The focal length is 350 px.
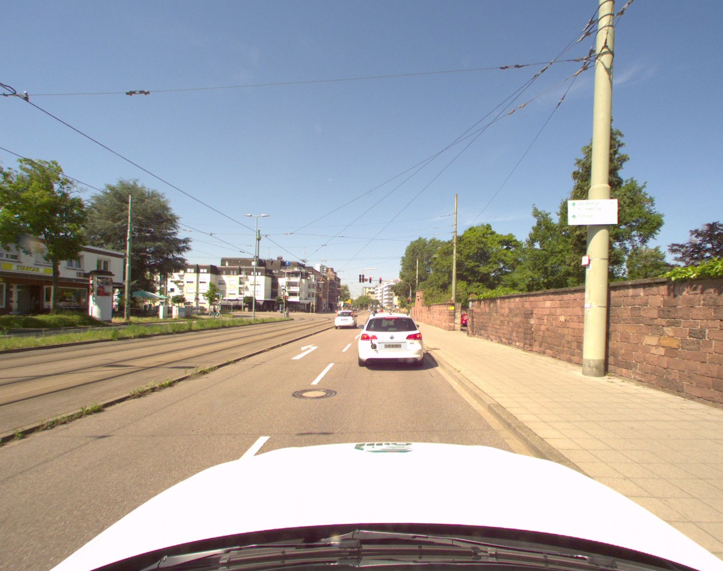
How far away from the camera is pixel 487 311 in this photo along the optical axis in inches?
635

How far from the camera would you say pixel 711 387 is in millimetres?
4721

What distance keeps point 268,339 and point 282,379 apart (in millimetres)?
10578

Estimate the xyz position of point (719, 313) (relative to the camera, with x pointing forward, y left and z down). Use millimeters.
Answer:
(4693, -5052, 384)

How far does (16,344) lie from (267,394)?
10879 mm

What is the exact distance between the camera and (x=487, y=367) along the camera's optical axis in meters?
8.19

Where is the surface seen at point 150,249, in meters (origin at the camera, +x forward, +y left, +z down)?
(53.69, 30.80, -5.03)

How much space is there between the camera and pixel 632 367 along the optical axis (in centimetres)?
644

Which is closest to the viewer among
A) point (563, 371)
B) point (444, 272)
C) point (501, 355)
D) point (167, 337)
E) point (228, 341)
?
point (563, 371)

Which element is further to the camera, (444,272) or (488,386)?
(444,272)

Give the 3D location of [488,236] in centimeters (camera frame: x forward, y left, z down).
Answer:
(5346, -1952, -728)

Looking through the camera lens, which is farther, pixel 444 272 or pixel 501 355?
pixel 444 272

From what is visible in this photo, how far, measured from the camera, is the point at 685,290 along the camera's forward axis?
540 cm

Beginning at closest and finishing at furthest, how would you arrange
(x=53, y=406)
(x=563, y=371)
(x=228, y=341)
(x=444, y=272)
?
(x=53, y=406) → (x=563, y=371) → (x=228, y=341) → (x=444, y=272)

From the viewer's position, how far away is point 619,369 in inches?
268

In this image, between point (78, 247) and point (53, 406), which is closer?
point (53, 406)

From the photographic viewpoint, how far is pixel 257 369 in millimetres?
9305

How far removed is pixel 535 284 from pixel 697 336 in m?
39.8

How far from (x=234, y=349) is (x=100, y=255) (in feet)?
107

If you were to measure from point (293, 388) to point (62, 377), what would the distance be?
519cm

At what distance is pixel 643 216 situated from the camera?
33071 millimetres

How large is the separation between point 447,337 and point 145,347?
13.1 meters

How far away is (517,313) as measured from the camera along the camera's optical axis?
1233 centimetres
